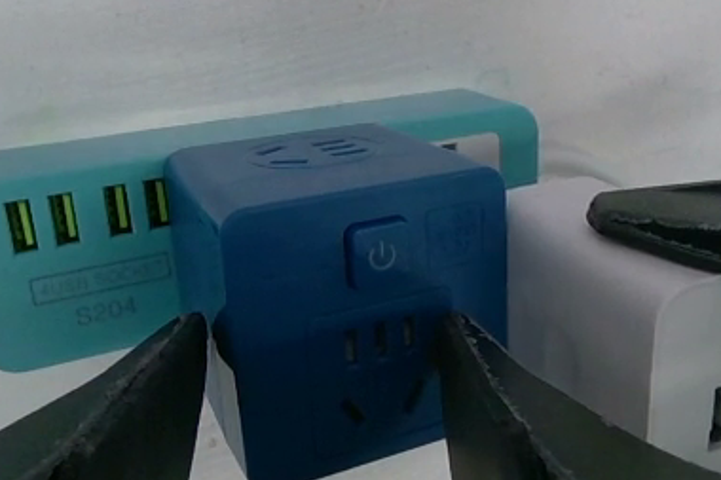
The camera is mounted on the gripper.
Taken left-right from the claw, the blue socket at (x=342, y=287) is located 0.4 cm right.
